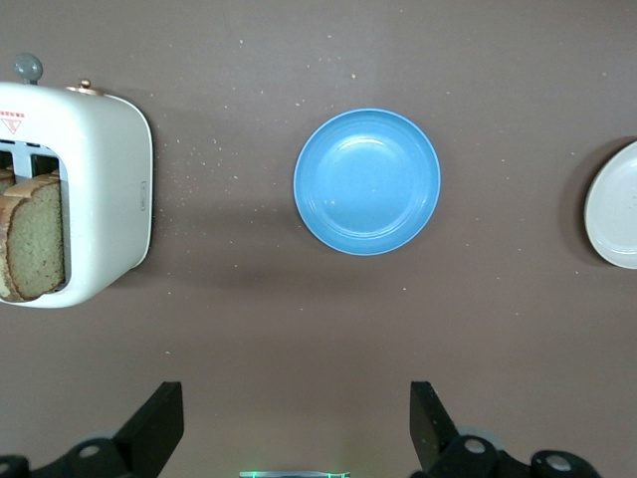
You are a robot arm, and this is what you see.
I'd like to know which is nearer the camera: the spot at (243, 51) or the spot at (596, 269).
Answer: the spot at (243, 51)
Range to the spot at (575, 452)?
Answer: 27.6 inches
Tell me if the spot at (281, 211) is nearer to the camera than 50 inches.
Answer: yes
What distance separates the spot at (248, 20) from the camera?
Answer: 18.9 inches
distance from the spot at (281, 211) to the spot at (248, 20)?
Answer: 9.7 inches
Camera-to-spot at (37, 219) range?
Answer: 13.6 inches
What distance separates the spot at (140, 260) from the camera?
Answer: 20.9 inches
